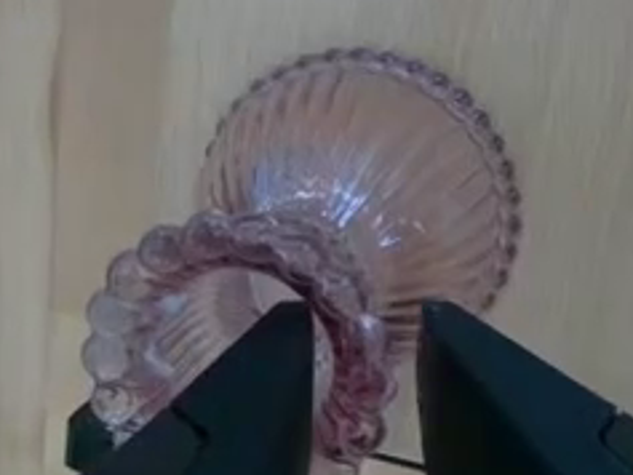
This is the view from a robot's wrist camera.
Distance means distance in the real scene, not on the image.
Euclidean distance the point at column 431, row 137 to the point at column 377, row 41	4.2 centimeters
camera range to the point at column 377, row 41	31.8 centimeters
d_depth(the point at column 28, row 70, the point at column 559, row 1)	4.8 centimeters
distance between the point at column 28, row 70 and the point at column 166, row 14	6.6 centimeters
